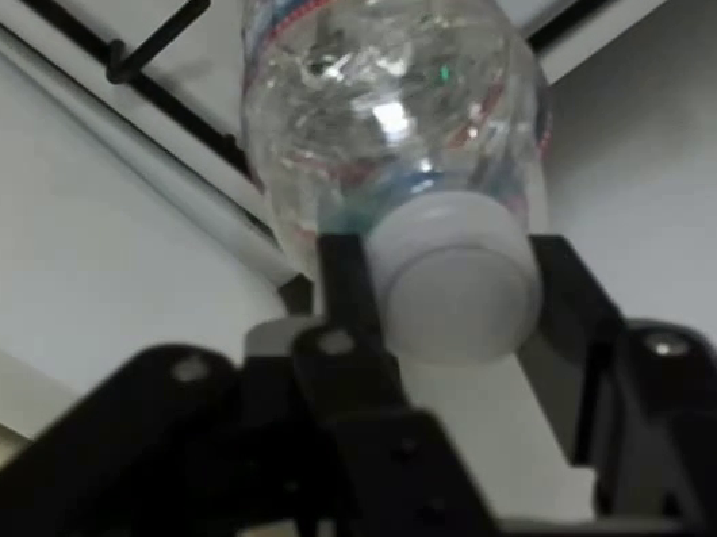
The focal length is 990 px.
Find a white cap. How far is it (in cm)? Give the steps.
Pixel: (445, 246)
Endpoints: (435, 193), (475, 361)
Size in pixels = √((475 - 435)² + (361 - 193)²) = 173 px
Physical size ≈ 2.7 cm
Distance = focal length · physical size / size in pixels = 990 · 2.7 / 173 = 15.5 cm
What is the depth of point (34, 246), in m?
0.350
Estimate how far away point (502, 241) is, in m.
0.153
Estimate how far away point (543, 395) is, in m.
0.155
